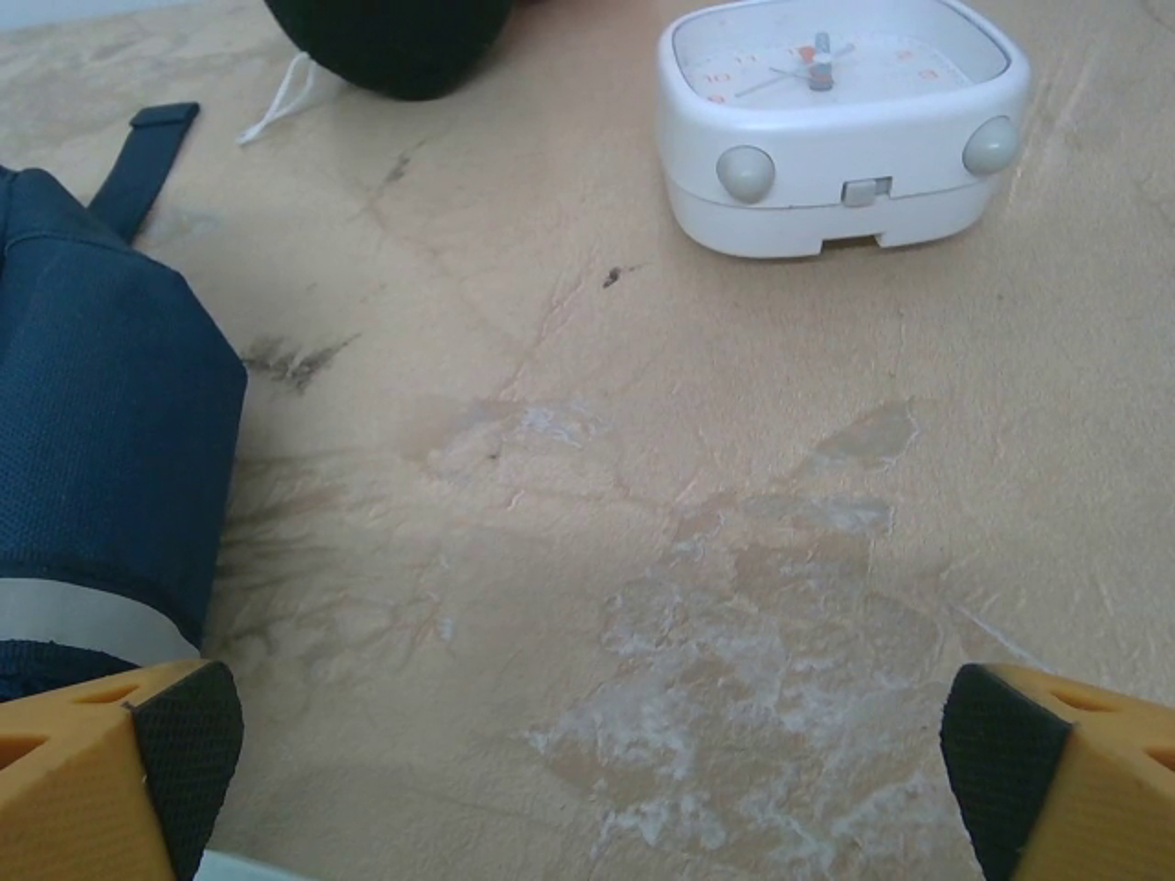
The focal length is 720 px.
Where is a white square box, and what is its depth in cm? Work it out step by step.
Pixel: (836, 120)
Edge pixels: (658, 129), (1021, 129)
Span in the image = 1021 - 658 = 363 px
Real span ≈ 8.8 cm
Distance = focal length × real span / span in the image = 720 × 8.8 / 363 = 17.5 cm
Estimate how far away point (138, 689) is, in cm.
8.2
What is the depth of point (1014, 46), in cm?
17.9
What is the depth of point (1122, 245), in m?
0.19
